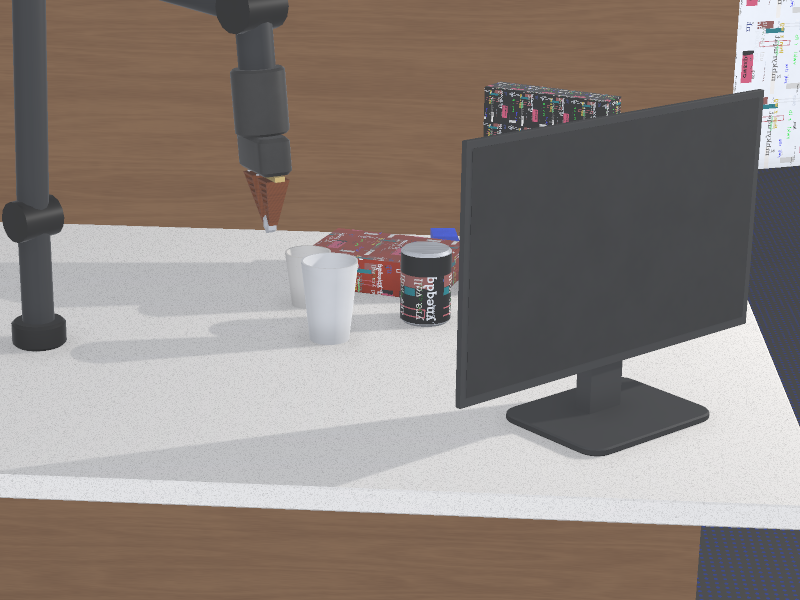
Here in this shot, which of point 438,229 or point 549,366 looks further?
point 438,229

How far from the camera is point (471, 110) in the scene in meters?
3.03

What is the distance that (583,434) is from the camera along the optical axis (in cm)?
210.0

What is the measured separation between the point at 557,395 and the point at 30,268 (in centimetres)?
73.7

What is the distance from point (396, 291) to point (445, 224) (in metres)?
0.48

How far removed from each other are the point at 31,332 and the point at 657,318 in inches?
33.46

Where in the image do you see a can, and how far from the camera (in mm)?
[425,283], 2483 mm

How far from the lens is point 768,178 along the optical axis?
6.84 m

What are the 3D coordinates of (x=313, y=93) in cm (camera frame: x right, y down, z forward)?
(-15.1, -36.1, 303.6)

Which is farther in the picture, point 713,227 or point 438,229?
point 438,229

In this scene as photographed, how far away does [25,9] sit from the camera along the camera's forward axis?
2.24 meters

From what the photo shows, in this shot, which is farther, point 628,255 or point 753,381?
point 753,381

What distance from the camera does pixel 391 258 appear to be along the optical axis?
264.6cm

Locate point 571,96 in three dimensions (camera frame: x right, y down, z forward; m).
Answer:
(0.260, -0.308, 2.625)

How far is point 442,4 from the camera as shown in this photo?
2974mm

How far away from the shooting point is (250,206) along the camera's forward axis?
310.6 cm

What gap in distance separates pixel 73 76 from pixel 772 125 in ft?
14.50

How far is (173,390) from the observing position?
7.382 feet
